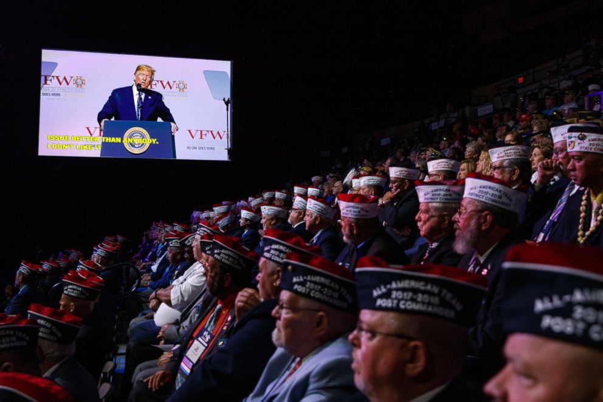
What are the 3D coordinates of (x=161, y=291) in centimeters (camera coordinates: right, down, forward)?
(-128, 82, 554)

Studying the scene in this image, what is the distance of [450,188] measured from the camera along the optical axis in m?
3.54

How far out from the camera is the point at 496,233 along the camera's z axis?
2.94 m

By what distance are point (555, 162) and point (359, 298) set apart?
9.80 ft

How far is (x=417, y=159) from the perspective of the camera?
821cm

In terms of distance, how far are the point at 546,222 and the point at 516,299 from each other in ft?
9.11

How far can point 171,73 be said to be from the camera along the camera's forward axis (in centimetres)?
1384

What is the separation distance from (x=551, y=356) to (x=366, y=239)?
313cm

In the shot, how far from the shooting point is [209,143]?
46.0 ft

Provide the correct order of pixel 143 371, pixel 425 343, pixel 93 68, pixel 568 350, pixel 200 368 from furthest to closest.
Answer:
1. pixel 93 68
2. pixel 143 371
3. pixel 200 368
4. pixel 425 343
5. pixel 568 350

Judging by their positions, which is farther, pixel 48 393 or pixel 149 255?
pixel 149 255

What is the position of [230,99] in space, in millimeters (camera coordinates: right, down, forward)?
(-1640, -2350, 14055)

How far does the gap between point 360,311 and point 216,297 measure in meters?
2.46

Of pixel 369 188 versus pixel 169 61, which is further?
pixel 169 61

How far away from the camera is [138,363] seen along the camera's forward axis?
4852mm

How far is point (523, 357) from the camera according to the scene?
98cm

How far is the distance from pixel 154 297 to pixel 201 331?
2347mm

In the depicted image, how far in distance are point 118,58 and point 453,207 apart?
11.7 m

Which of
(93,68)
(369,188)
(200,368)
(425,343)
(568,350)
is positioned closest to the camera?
(568,350)

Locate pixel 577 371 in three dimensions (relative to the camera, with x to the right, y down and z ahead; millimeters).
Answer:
(413, 256, 910)

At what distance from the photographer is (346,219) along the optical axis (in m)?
4.09

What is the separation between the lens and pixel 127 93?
44.4 ft

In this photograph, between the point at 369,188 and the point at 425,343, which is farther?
the point at 369,188
